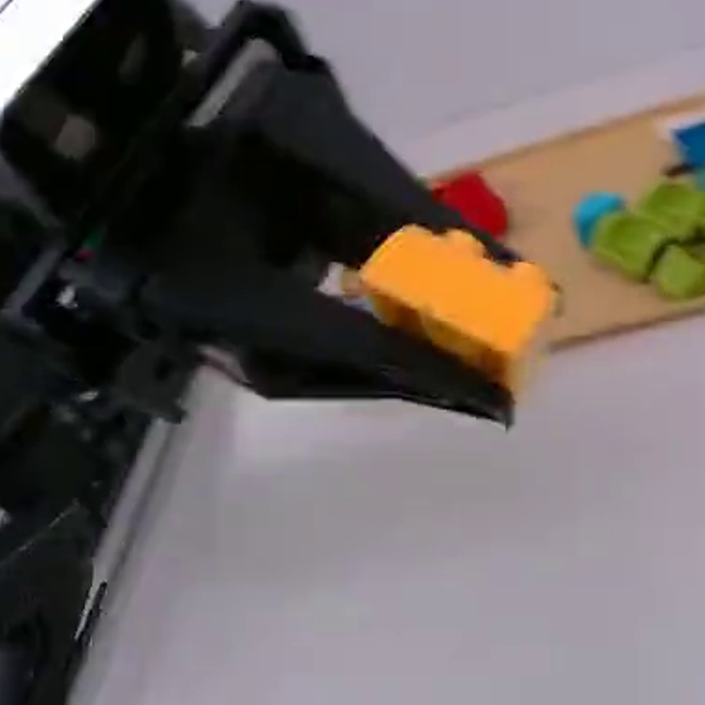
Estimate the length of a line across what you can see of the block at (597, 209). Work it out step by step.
Real span ≈ 4.1 cm
Edge pixels: (575, 234), (611, 194)
Apparent span = √((611 - 575)² + (234 - 194)²) = 54 px
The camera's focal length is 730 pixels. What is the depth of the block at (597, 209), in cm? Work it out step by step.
Depth = focal length · real span / apparent span = 730 · 4.1 / 54 = 55.4 cm
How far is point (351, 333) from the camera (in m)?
0.150
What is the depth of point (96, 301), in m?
0.155
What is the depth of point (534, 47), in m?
0.784
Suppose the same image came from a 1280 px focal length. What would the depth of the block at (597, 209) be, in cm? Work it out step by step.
Depth = focal length · real span / apparent span = 1280 · 4.1 / 54 = 97.2 cm
